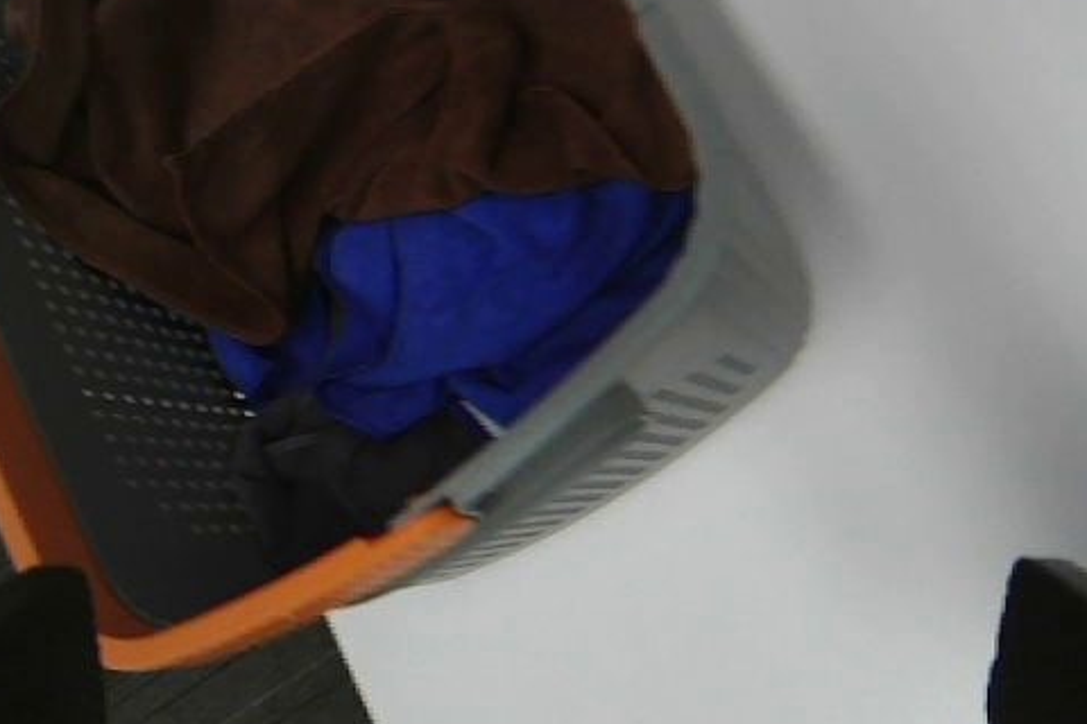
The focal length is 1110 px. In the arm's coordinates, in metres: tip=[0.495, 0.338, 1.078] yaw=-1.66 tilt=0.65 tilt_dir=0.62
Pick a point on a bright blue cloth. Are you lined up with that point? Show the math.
Bright blue cloth: at (483, 295)
Spot straight below the gripper: (926, 530)
Offset right in the image ≈ -0.152 m
Offset up in the image ≈ 0.086 m
Image right, in the arm's axes = (cos(yaw), sin(yaw)) = (cos(-1.66), sin(-1.66)) = (-0.089, -0.996)
Image up, in the arm's axes = (-sin(yaw), cos(yaw)) = (0.996, -0.089)
Move = offset right * image right + offset up * image up = -0.152 * (-0.089, -0.996) + 0.086 * (0.996, -0.089) = (0.099, 0.144) m
New position = tip + move = (0.495, 0.338) + (0.099, 0.144) = (0.594, 0.482) m
Length of the move = sqrt(0.099^2 + 0.144^2) = 0.175 m
Lined up (within 0.02 m)? 0.175 >= 0.02, so no
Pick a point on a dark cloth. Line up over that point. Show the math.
Dark cloth: at (315, 458)
Spot straight below the gripper: (926, 530)
Offset right in the image ≈ -0.229 m
Offset up in the image ≈ 0.023 m
Image right, in the arm's axes = (cos(yaw), sin(yaw)) = (cos(-1.66), sin(-1.66)) = (-0.089, -0.996)
Image up, in the arm's axes = (-sin(yaw), cos(yaw)) = (0.996, -0.089)
Move = offset right * image right + offset up * image up = -0.229 * (-0.089, -0.996) + 0.023 * (0.996, -0.089) = (0.043, 0.226) m
New position = tip + move = (0.495, 0.338) + (0.043, 0.226) = (0.538, 0.564) m
Length of the move = sqrt(0.043^2 + 0.226^2) = 0.230 m
Lined up to begin with (within 0.02 m)? 0.230 >= 0.02, so no
